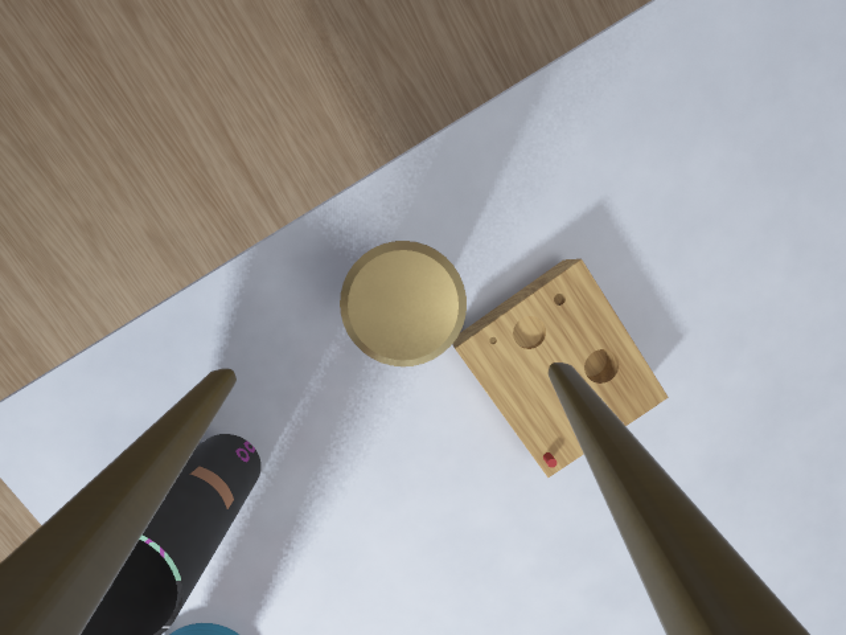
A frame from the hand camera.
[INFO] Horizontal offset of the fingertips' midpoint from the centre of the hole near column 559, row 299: 11.4 cm
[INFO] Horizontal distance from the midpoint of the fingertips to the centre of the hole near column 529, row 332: 9.4 cm
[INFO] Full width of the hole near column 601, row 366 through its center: 2.6 cm
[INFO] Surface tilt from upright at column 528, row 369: 90 deg
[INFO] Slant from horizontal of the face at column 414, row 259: 1 deg
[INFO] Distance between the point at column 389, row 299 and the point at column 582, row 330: 17.3 cm
